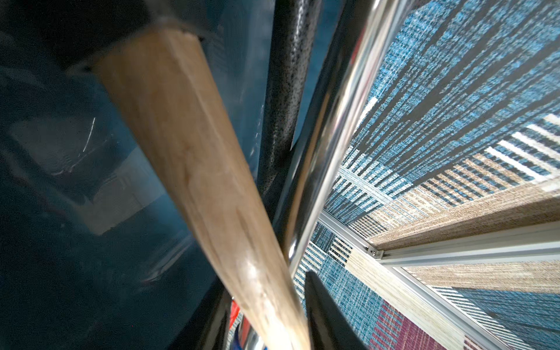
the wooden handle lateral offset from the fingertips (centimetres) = left by 2.8
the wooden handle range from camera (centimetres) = 4.8
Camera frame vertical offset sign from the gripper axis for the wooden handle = up
